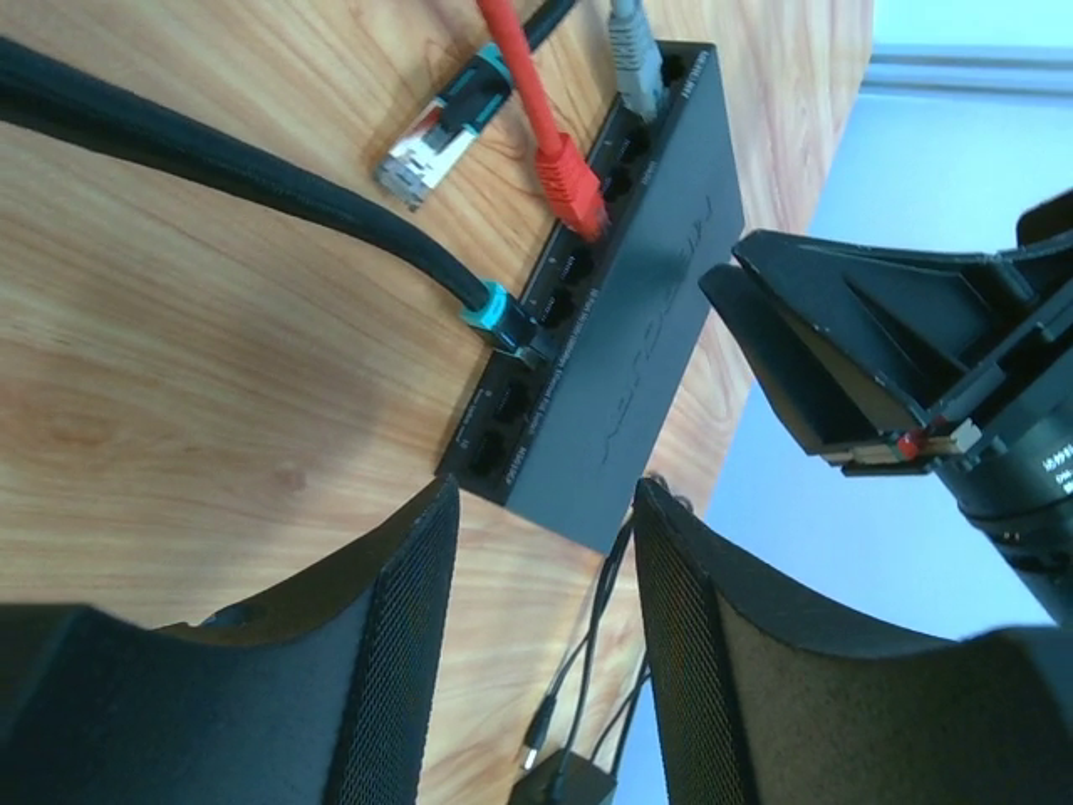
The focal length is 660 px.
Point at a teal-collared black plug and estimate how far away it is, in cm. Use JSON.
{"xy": [508, 327], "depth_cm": 16.7}
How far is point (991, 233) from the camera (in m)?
0.517
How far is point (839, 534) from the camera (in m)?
0.512
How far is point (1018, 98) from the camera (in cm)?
53.1
